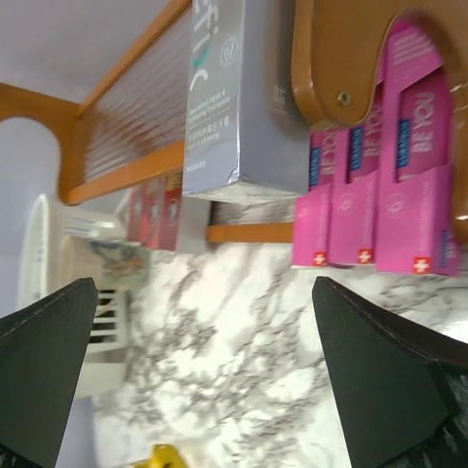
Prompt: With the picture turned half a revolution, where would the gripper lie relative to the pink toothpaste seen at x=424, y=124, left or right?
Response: right

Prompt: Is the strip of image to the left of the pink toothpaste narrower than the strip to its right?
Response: no

